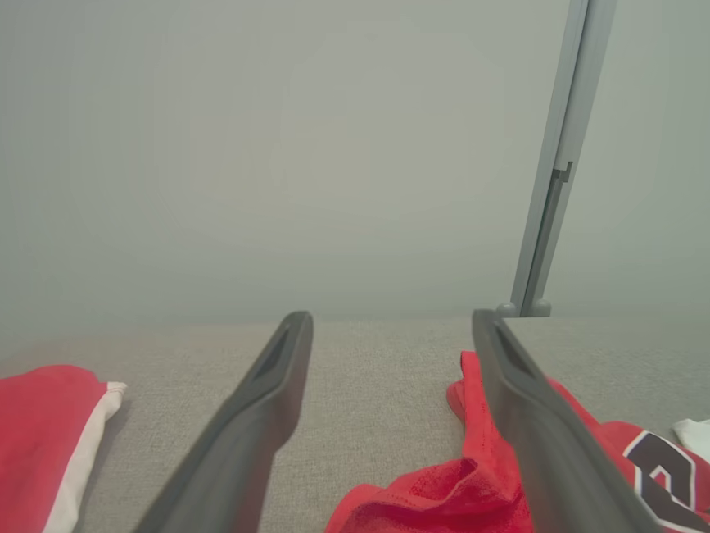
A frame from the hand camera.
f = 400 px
Input: Estimate depth: the surface at [393, 431]. [millimetres] Roughly is fine. Spell it out.
Output: Two hundred seventy-four millimetres.
Input: quick check: the surface at [475, 399] or the surface at [517, 407] closer to cam?
Output: The surface at [517, 407].
Input: What's the distance to the surface at [186, 200] from the camera position in millimetres? Roughly is fine. Spell it out.
Output: Six hundred thirty-five millimetres.
Input: I want to know how far the surface at [455, 191] is from the surface at [343, 519]. [millimetres] Roughly is fine. Spell it out.
Output: Five hundred fifty-five millimetres.
Input: Give the depth of the surface at [343, 519] relative to the camera. [millimetres] Roughly is fine. Spell it out.
Output: One hundred eighty millimetres.
